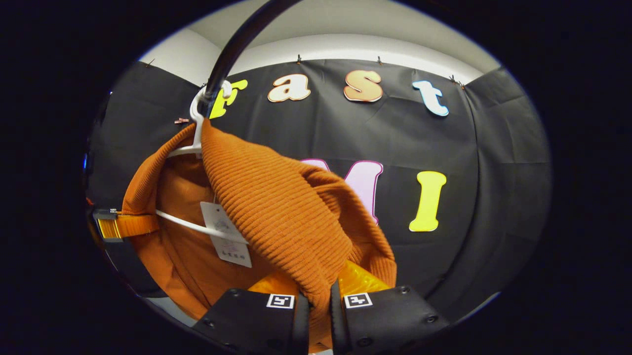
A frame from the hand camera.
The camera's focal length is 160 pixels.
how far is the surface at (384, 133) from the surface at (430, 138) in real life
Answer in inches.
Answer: About 8.9 in apart.
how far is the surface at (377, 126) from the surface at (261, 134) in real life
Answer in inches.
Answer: About 20.2 in apart.
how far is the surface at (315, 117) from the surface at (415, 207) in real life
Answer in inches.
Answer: About 23.4 in apart.
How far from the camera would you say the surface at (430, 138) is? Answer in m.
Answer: Its depth is about 0.540 m.
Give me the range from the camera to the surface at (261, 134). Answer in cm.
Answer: 67.0 cm or so.
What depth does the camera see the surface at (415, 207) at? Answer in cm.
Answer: That's 52.6 cm.
